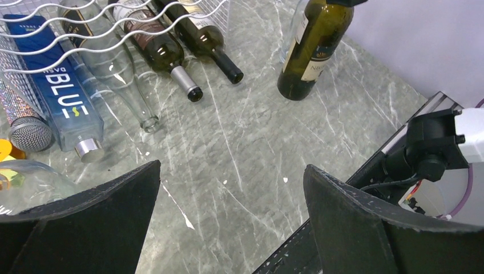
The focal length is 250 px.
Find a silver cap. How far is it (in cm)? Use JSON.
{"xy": [89, 150], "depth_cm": 35.5}
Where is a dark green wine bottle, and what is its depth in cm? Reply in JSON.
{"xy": [326, 18], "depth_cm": 36.5}
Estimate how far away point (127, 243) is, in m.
0.10
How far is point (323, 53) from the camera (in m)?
0.41
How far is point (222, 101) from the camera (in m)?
0.50
